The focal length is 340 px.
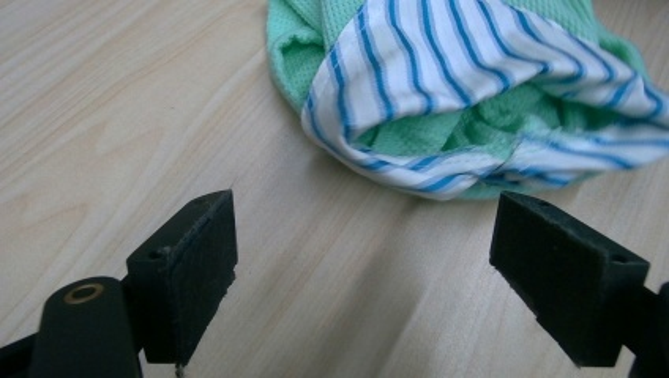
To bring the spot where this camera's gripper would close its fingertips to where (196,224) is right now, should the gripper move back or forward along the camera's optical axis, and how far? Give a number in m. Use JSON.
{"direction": "back", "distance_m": 0.038}

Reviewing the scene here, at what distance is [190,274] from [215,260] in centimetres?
1.2

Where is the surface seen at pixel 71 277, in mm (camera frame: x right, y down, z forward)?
(-95, 32, 123)

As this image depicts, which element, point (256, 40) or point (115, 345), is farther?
point (256, 40)

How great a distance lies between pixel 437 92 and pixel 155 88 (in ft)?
0.403

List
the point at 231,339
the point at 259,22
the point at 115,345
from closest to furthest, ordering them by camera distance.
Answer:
the point at 115,345 → the point at 231,339 → the point at 259,22

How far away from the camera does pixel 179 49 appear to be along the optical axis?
0.534 feet

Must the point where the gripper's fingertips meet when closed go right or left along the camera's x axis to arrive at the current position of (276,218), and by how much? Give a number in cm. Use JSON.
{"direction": "left", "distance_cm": 3.3}

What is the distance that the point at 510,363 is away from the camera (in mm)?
123

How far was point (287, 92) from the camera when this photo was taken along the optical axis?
150 millimetres

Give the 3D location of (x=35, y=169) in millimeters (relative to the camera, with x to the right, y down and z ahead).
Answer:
(-120, -8, 137)

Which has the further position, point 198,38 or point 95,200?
point 198,38

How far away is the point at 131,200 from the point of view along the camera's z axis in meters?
0.135

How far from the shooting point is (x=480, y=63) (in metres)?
0.132

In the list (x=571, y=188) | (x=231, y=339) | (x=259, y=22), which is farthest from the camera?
(x=259, y=22)

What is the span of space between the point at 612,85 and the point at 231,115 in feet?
0.508

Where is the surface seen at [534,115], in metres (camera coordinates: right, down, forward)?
(0.083, -0.031, 0.142)

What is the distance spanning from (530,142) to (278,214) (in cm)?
10.3

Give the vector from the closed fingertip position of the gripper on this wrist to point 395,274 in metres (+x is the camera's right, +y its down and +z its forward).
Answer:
(0.014, 0.025, 0.018)

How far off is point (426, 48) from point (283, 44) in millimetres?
66

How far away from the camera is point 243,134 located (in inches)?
5.86

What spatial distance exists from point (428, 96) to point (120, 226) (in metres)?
0.126

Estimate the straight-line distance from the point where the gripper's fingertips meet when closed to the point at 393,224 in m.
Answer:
0.030

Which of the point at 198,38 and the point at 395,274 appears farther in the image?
the point at 198,38

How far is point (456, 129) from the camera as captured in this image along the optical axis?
14.3cm

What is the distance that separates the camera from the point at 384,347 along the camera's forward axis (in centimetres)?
12.2

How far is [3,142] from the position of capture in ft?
0.459
